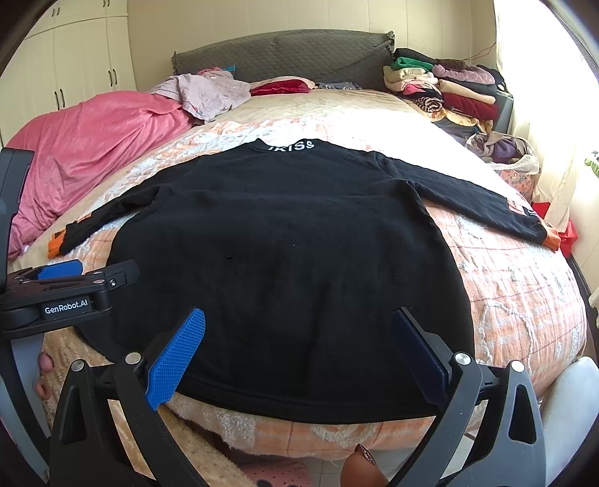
What is the direct line distance between point x=424, y=133 and the grey headboard located at x=284, y=52, in cm? Leave out the unit. Answer: 174.6
Could you estimate how far the grey headboard located at x=284, y=52 is from the camera, in cm? Leave out the unit. Answer: 152.0
What distance separates point x=357, y=301 from the camera, in cm? Leave out the unit. Answer: 19.1
camera to point x=406, y=153 distance pls
I need it in cm. Leave out the unit. Answer: 44.6
What is the depth value of point x=424, y=133, in cm? Leave out the unit. Answer: 58.8
Is point x=210, y=327 more than 10 centimetres from where the picture was taken? Answer: yes
